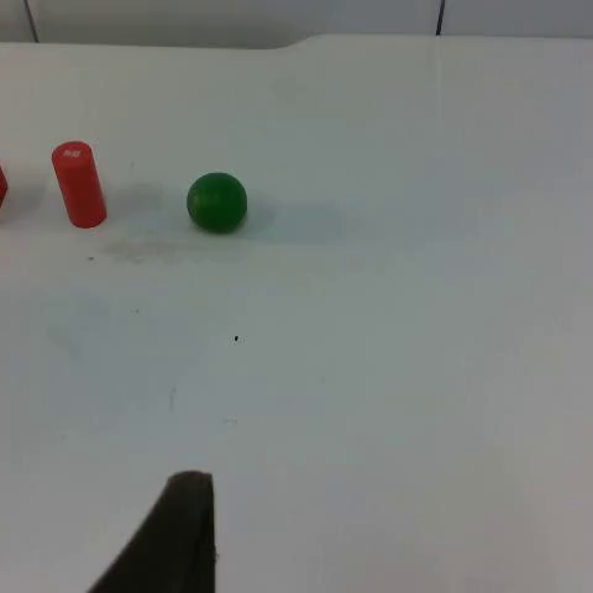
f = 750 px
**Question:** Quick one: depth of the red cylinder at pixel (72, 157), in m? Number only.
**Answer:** 0.530

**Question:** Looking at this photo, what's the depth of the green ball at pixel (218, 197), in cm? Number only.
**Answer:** 53.7

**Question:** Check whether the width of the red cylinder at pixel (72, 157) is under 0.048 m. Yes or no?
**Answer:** Yes

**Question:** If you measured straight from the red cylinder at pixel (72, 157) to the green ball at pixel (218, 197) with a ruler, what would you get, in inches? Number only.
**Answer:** 4.2

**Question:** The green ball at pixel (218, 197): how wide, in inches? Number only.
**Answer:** 1.7

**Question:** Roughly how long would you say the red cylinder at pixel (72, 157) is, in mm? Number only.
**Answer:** 65

